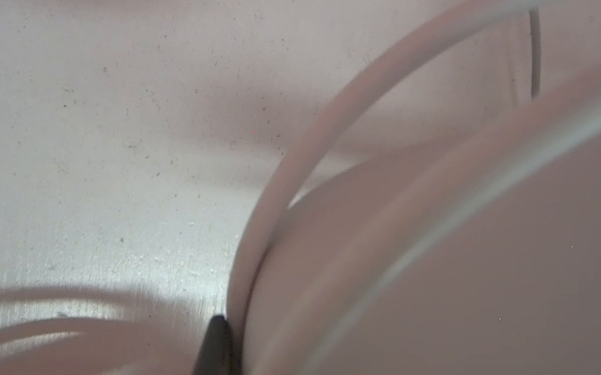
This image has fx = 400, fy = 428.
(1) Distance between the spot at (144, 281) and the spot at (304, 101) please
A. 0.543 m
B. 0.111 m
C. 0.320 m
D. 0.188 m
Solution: B. 0.111 m
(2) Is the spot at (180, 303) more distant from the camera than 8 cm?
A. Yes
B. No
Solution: A. Yes
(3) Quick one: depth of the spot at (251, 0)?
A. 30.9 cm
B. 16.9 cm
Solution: B. 16.9 cm
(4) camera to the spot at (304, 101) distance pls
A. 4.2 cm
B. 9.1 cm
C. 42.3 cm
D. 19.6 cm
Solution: D. 19.6 cm
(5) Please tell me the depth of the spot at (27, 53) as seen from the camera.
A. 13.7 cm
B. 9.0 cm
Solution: A. 13.7 cm
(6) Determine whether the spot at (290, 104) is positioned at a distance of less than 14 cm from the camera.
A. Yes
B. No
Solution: B. No
